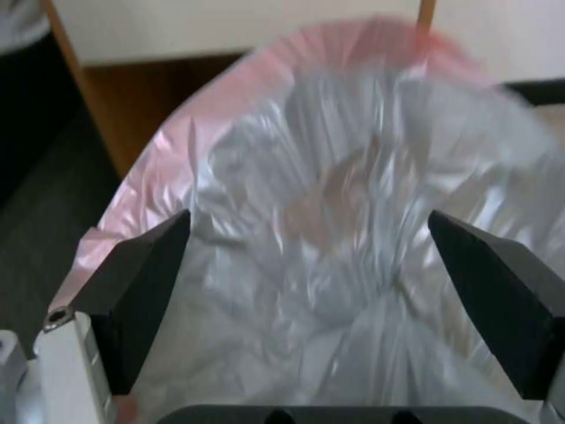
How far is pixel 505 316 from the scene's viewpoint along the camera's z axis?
84 mm

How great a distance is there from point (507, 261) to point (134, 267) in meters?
0.110

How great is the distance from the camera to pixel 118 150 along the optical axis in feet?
1.255

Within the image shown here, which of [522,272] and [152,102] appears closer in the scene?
[522,272]

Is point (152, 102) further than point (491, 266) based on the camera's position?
Yes

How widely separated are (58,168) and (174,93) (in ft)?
0.733

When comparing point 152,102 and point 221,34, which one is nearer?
point 221,34

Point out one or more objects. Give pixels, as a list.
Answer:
- bag (329, 194)

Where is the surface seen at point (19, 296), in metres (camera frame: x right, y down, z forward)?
(-0.316, 0.077, 0.343)

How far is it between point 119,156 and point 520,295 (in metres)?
0.427

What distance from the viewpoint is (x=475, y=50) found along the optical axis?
616 mm

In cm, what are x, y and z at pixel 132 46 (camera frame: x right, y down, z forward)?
(-16.0, -13.1, 30.5)

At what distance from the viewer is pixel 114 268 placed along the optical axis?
8.5 cm

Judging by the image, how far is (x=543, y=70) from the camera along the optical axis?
2.078ft

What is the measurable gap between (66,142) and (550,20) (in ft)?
2.904

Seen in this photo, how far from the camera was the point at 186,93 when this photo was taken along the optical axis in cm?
59.3

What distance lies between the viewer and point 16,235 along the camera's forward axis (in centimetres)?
33.8

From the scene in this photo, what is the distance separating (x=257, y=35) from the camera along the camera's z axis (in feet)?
0.969
